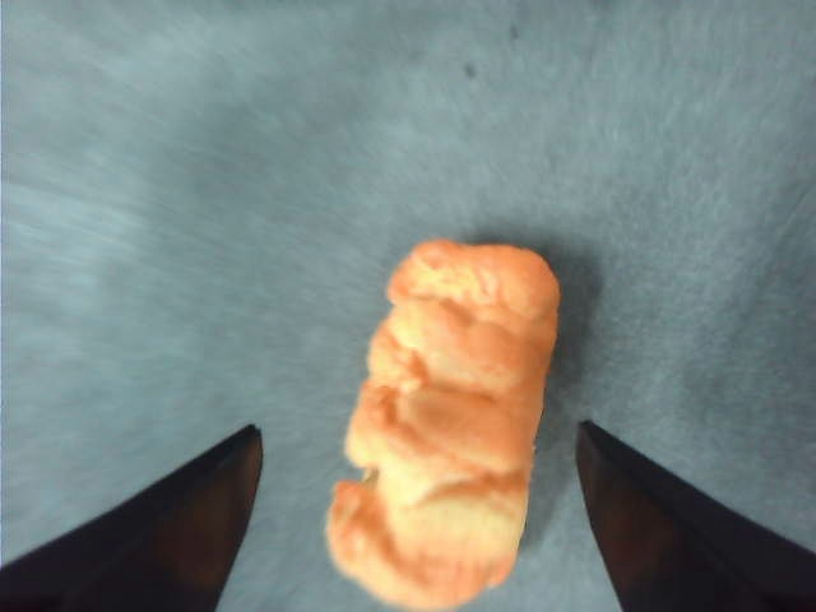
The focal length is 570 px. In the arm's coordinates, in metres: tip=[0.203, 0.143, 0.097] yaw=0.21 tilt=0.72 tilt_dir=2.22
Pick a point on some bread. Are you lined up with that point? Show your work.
Bread: at (446, 415)
Where the gripper would land if lowered vertically: (461, 447)
Gap right in the picture ≈ -0.004 m
Gap up in the picture ≈ 0.009 m
Picture right, in the arm's axes = (cos(yaw), sin(yaw)) = (cos(0.21), sin(0.21)) = (0.978, 0.208)
Picture up, in the arm's axes = (-sin(yaw), cos(yaw)) = (-0.208, 0.978)
Move = gap right * picture right + gap up * picture up = -0.004 * (0.978, 0.208) + 0.009 * (-0.208, 0.978) = (-0.006, 0.008) m
Goal = tip + move = (0.203, 0.143) + (-0.006, 0.008) = (0.197, 0.151) m
Distance to move = sqrt((-0.006)^2 + 0.008^2) = 0.010 m
Lined up (within 0.02 m)? 0.010 < 0.02, so yes
